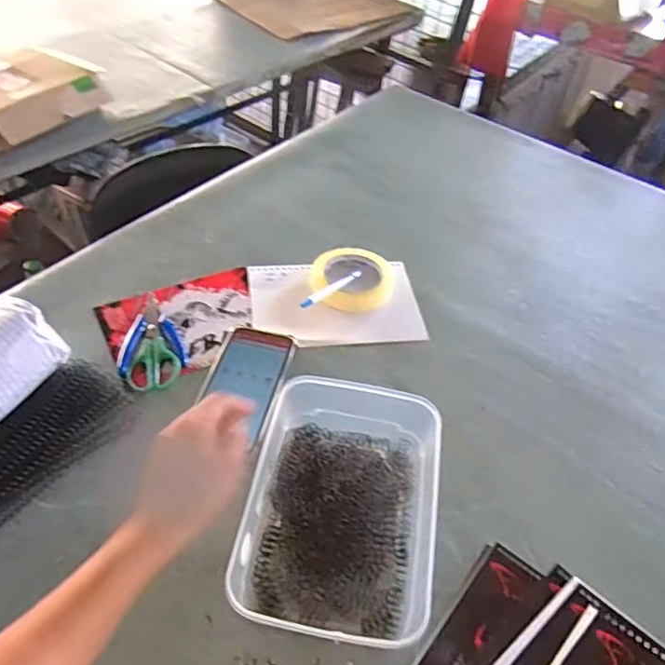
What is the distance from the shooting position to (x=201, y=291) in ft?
2.467

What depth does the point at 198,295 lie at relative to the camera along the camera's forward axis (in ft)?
2.441

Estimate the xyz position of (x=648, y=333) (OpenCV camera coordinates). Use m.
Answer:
(0.422, 0.002, 0.757)

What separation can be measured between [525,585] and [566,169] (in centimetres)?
79.4

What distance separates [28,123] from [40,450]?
856 millimetres

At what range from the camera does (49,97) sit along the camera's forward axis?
3.912 feet

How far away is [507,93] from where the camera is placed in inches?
90.53

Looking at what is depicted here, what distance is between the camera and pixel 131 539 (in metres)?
0.357

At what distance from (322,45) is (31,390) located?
157.9 cm

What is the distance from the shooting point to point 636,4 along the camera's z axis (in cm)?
190.5

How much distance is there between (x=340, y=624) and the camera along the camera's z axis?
1.519ft

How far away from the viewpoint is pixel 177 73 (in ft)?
5.133

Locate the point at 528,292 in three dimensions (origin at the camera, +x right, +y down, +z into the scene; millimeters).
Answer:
(266, -53, 775)

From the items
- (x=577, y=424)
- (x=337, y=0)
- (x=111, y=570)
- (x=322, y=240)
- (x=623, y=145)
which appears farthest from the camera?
(x=337, y=0)

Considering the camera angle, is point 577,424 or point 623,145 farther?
point 623,145

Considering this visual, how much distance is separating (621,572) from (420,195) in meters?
0.668

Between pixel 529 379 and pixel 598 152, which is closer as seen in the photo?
pixel 529 379

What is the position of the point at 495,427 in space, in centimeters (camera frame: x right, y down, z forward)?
(17.9, 10.4, 61.9)

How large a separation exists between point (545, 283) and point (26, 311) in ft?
2.099

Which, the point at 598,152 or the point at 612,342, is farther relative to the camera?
the point at 598,152

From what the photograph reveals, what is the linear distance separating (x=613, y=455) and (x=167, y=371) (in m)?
0.505

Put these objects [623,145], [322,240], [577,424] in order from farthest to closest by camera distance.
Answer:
[623,145], [322,240], [577,424]

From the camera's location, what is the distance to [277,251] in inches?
32.71
